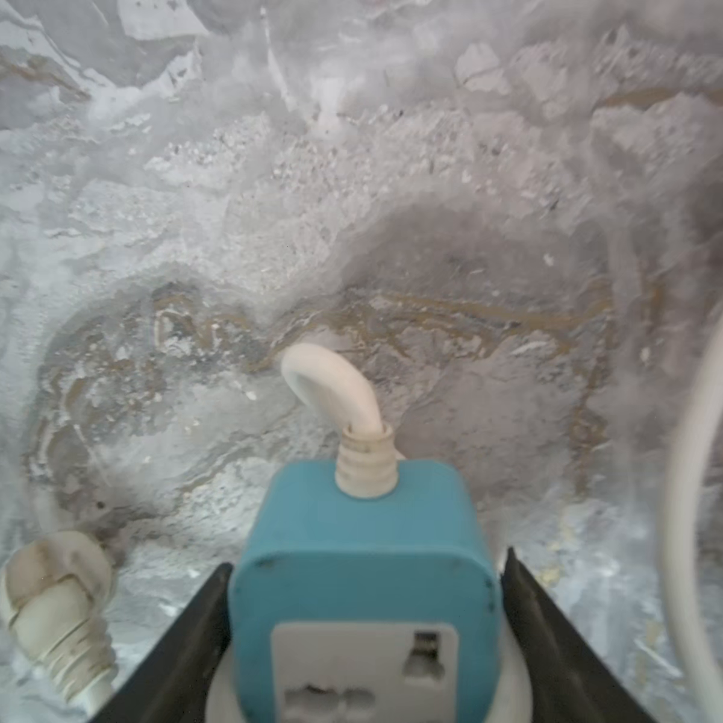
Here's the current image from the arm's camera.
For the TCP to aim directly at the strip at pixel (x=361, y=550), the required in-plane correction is 2 mm to the left and 30 mm up.
